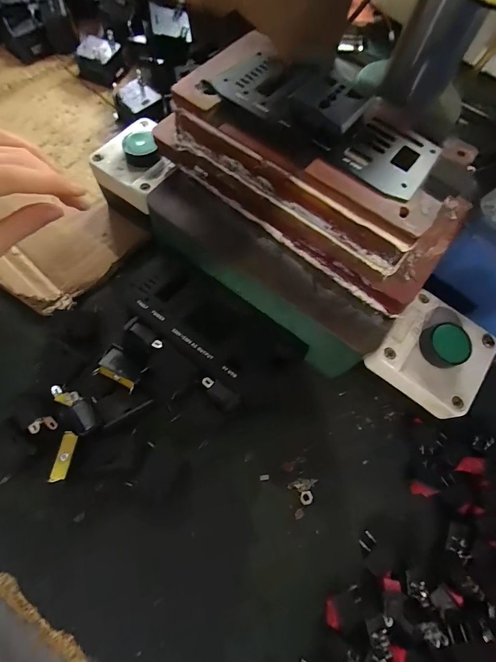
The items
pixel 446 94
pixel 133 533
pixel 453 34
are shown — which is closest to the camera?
pixel 133 533

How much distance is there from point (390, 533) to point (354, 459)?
0.164 ft

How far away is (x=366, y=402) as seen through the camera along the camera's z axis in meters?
0.270

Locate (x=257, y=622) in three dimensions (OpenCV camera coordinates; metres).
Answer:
(0.006, 0.181, 0.215)

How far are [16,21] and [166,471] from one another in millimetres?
441

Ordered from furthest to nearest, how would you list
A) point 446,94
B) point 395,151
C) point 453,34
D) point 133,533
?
point 446,94 > point 453,34 > point 133,533 > point 395,151

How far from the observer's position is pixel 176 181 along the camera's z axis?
0.257 metres

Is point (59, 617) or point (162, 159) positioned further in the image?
point (162, 159)

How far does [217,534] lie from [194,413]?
0.081m

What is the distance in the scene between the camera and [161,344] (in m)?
0.247

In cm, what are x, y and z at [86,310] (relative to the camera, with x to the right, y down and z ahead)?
(-12.9, -1.7, 27.2)

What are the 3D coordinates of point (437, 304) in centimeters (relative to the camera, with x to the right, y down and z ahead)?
(13.4, -1.9, 23.9)

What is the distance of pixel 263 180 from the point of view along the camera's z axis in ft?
0.729

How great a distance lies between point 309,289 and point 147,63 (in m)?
0.327

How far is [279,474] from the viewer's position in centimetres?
24.8

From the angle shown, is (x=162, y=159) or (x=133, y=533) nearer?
(x=133, y=533)

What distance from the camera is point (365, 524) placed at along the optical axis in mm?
235

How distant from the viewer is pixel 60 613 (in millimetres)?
212

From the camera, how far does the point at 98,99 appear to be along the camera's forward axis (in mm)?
352

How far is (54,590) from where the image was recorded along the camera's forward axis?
216 millimetres

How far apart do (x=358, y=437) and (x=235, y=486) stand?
99 mm

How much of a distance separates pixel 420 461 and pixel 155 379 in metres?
0.204

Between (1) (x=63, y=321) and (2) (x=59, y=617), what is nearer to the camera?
(2) (x=59, y=617)
